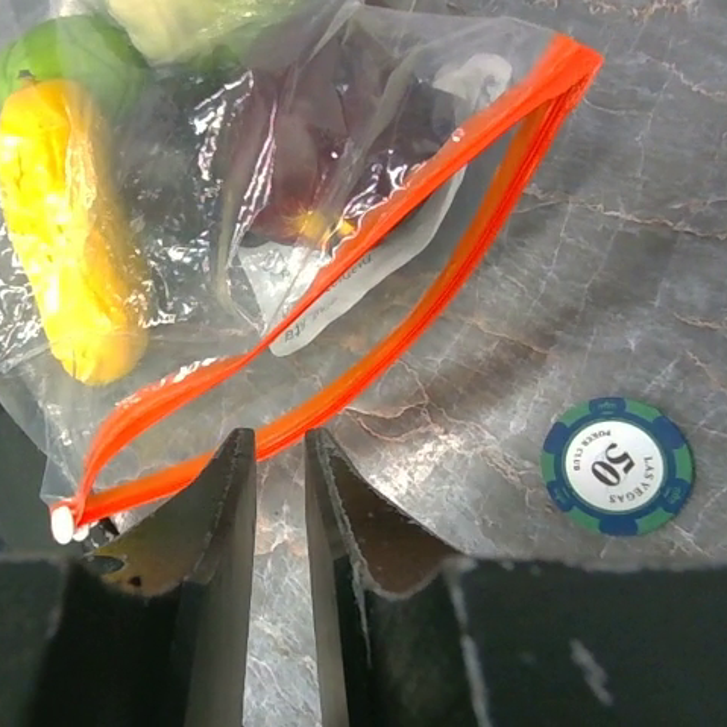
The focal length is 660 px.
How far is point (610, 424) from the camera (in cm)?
19.2
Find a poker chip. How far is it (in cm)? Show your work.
Location: (618, 454)
Edges: (616, 398), (616, 535)
Apparent span = 535 - 398 = 137 px
Physical span ≈ 3.9 cm
Depth = focal length × physical span / apparent span = 660 × 3.9 / 137 = 18.8 cm
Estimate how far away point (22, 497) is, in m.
0.32
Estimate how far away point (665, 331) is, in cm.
19.1
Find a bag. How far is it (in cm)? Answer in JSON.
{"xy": [113, 110], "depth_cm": 24.0}
